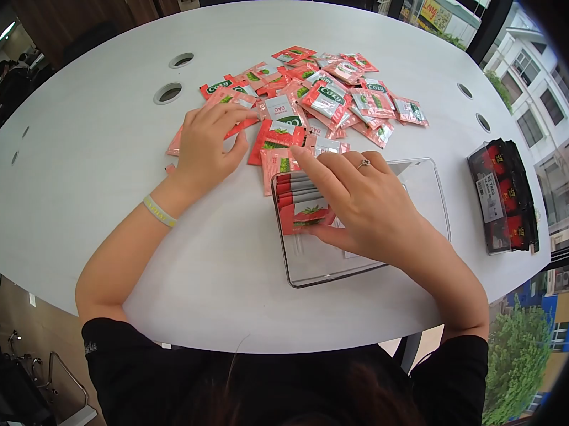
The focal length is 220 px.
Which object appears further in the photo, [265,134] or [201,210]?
[265,134]

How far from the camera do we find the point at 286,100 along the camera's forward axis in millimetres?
307

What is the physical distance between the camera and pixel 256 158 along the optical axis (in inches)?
11.73

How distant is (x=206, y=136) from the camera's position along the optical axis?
227 millimetres

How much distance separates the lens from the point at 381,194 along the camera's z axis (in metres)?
0.178

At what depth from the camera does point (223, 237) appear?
267 mm

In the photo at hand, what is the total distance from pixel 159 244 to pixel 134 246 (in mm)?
38

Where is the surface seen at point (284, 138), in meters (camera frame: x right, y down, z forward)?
(0.001, -0.107, 0.301)

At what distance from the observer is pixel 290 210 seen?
8.35 inches

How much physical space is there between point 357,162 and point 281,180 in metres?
0.076

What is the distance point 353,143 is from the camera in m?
0.317

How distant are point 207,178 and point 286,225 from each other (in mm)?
108

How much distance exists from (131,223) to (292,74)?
0.361 metres

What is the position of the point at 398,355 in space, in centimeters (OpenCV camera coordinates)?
(31.0, 36.4, 42.0)

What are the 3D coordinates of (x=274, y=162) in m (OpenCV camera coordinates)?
(-0.012, -0.068, 0.291)

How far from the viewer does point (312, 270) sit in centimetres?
25.9

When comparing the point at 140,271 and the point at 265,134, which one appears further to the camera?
the point at 265,134

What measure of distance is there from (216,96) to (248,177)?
0.163m

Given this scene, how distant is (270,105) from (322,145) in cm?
10.2

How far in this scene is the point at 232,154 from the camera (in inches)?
10.08
